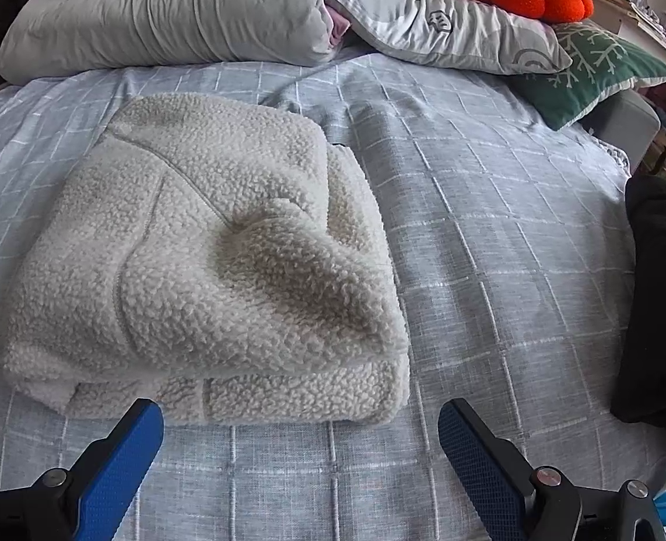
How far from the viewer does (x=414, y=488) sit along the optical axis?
0.630 ft

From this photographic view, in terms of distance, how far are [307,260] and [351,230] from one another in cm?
9.9

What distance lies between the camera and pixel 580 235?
0.332 m

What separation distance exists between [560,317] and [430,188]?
179 millimetres

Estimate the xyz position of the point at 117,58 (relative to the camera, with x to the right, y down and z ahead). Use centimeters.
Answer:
(-40.7, -43.3, 53.0)

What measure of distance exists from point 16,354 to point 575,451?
0.375 m

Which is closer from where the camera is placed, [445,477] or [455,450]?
[455,450]

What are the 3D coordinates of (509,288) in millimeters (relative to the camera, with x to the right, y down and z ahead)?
(148, 13, 277)

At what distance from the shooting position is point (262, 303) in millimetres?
158

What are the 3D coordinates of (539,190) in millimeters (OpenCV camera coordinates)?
(244, -97, 370)

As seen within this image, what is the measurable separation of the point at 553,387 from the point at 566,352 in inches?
1.42

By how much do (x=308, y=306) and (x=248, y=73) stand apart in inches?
21.50

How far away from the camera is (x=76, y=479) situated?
5.8cm

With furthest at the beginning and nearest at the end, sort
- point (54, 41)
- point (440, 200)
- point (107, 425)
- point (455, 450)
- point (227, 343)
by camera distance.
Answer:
point (54, 41)
point (440, 200)
point (107, 425)
point (227, 343)
point (455, 450)

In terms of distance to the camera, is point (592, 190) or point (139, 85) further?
point (139, 85)

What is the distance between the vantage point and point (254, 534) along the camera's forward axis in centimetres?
17.1

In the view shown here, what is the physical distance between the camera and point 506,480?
68mm

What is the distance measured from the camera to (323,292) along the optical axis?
15.2 cm

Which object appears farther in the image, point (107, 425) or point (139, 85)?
point (139, 85)

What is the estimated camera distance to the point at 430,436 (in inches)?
8.39

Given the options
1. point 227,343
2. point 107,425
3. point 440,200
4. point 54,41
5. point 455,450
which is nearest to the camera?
point 455,450

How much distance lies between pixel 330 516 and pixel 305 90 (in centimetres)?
54.7

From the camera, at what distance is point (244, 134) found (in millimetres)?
269
